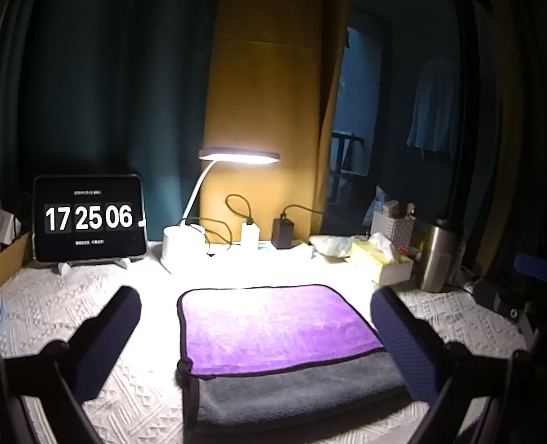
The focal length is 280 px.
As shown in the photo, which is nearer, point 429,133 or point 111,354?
point 111,354

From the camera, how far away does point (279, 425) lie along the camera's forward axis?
22.4 centimetres

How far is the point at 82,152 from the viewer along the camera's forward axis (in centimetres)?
48.1

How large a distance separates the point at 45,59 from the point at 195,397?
26.71 inches

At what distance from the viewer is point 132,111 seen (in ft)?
1.639

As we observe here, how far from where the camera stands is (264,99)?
548 mm

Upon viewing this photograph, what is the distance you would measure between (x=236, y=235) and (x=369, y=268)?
319 mm

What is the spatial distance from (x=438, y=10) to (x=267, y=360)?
1.745 m

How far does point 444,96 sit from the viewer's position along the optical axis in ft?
4.779

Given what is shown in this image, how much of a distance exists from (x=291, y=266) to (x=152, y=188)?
1.181 feet

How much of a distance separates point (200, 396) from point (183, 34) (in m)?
0.644

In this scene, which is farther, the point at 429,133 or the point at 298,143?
the point at 429,133

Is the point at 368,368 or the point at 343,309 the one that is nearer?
the point at 368,368

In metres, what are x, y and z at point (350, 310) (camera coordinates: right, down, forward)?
(0.138, 0.159, 0.463)

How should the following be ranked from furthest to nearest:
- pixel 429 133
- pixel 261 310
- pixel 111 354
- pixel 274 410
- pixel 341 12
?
pixel 429 133
pixel 341 12
pixel 261 310
pixel 274 410
pixel 111 354

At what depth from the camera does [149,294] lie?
42.6 centimetres

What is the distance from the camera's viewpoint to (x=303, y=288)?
529mm

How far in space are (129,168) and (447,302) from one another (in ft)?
2.485

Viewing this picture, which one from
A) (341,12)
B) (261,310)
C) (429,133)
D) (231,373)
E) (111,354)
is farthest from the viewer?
(429,133)

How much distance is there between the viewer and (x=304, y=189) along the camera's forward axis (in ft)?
2.148

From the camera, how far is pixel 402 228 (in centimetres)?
69.0

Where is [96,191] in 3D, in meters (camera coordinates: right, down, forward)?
(-0.365, -0.060, 0.483)

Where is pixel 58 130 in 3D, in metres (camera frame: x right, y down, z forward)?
(-0.462, -0.196, 0.438)
